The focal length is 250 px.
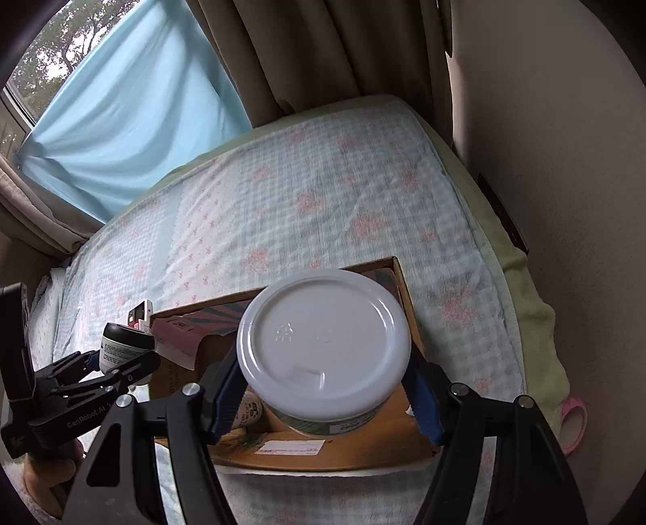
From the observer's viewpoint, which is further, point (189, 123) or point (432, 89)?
point (189, 123)

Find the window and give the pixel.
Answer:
[36, 60]

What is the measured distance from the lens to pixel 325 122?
1.522 ft

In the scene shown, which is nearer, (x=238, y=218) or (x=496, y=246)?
(x=496, y=246)

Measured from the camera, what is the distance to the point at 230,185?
1.570 ft

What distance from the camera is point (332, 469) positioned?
15.0 cm

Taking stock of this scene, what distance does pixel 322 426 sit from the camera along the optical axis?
0.077 meters

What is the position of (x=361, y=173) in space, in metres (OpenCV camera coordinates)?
(0.062, -0.171, 0.384)

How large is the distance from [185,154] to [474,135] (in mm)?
1003

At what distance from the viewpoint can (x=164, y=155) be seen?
76.2cm

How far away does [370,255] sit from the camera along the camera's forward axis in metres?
0.322

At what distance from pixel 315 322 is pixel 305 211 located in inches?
12.29

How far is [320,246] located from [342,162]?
0.170 meters

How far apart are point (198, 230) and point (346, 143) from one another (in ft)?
1.120

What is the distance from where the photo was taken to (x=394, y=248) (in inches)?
12.39

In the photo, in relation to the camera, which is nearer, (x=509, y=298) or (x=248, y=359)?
(x=248, y=359)

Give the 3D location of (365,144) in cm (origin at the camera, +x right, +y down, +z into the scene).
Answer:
(7.7, -24.6, 41.0)

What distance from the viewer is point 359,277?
108 mm

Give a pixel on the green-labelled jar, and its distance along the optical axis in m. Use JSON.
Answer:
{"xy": [323, 347], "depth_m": 0.088}

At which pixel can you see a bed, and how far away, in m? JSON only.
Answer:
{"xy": [323, 194], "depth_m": 0.387}
